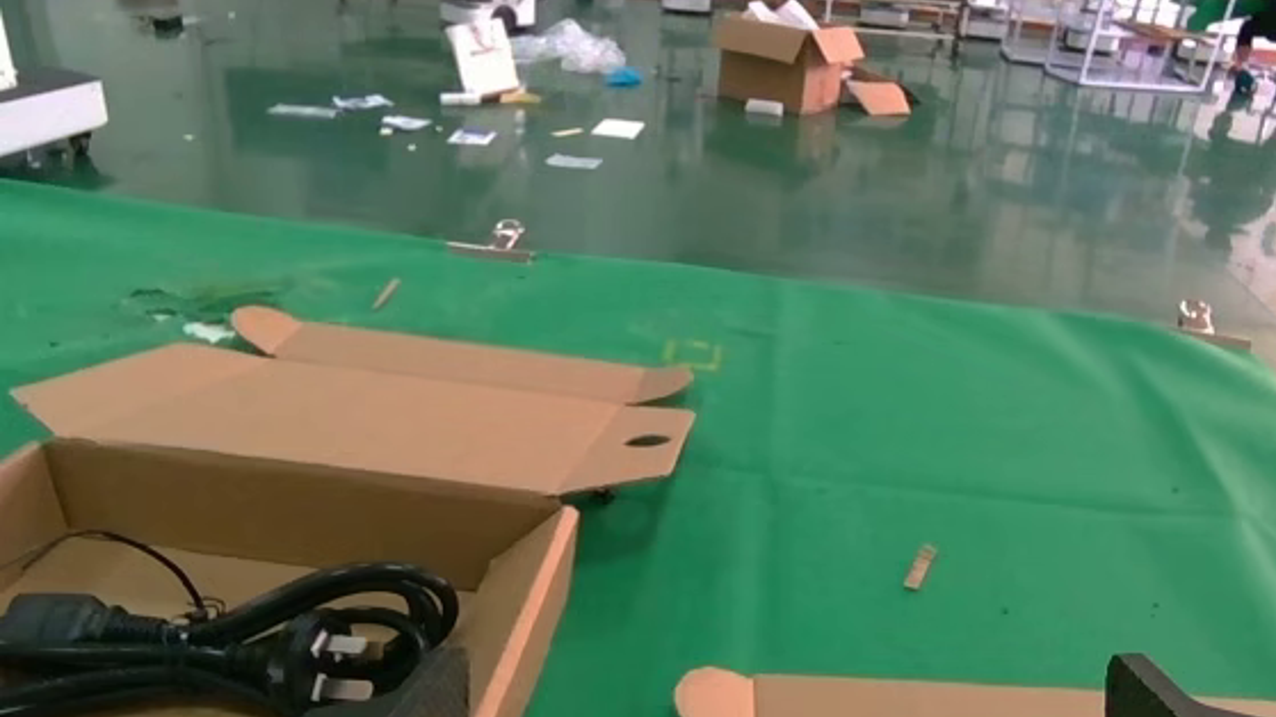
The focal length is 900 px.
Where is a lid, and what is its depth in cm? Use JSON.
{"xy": [281, 336], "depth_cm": 58.5}
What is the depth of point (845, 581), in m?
0.431
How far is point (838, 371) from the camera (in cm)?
62.1
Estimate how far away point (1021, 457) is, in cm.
54.1
